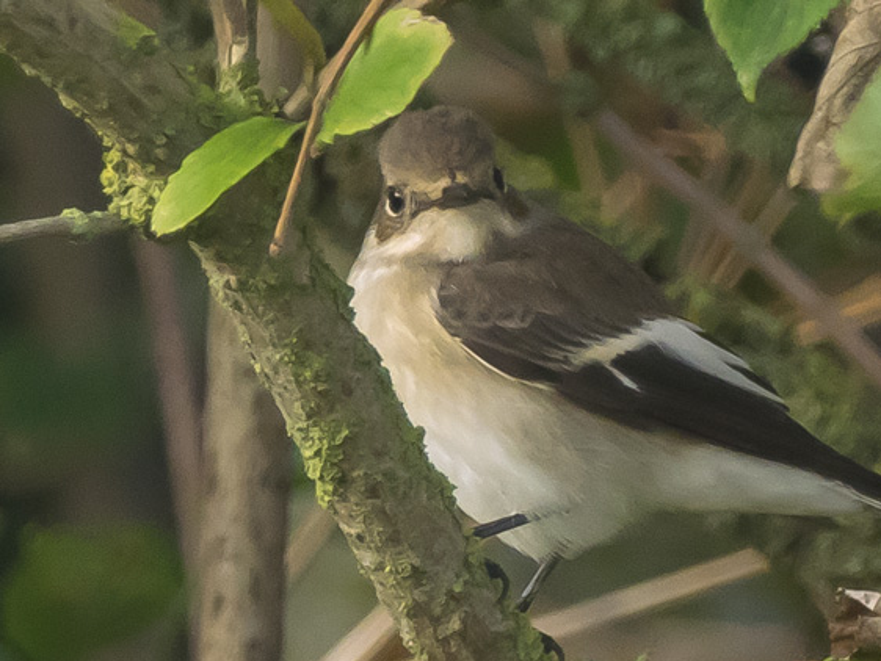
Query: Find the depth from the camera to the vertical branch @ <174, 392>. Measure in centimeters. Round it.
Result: About 41 cm from the camera.
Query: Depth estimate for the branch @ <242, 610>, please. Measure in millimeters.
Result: About 338 mm from the camera.
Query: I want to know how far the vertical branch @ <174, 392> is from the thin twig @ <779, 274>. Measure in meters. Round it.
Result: That's roughly 0.13 m.
